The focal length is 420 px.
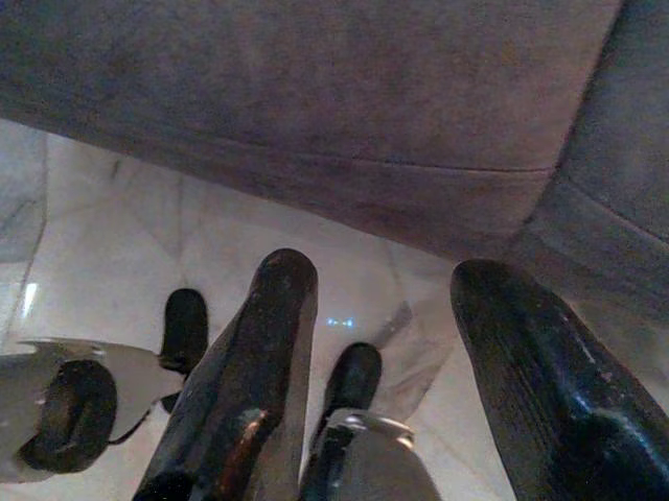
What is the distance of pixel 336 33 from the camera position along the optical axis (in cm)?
22.9

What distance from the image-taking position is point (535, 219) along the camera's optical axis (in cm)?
25.9

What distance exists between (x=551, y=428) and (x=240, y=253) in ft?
2.083

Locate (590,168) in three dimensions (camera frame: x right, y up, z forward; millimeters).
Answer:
(140, 40, 227)

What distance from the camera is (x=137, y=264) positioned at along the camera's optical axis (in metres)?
0.678

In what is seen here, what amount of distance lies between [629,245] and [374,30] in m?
0.185

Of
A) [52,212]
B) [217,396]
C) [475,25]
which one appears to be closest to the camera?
[217,396]

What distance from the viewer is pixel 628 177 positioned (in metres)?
0.219

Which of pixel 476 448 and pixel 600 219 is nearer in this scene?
pixel 600 219

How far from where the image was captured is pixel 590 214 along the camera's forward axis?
23.7cm

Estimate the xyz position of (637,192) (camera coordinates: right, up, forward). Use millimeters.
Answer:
(160, 26, 219)

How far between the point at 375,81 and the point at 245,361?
20.9 cm

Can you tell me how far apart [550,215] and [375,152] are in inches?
4.40

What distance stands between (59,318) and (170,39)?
1.985 ft

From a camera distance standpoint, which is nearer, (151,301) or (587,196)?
(587,196)

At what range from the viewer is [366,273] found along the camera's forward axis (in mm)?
649

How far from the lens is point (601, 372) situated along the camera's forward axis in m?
0.060

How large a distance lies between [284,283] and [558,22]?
20.1 cm

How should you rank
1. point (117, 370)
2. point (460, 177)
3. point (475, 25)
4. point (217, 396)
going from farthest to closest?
1. point (117, 370)
2. point (460, 177)
3. point (475, 25)
4. point (217, 396)

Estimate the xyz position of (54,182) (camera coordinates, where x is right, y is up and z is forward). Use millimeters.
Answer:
(-416, 91, 628)

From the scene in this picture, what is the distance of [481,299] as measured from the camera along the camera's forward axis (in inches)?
3.26

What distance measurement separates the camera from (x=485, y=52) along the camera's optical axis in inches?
8.39

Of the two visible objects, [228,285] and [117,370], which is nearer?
[117,370]
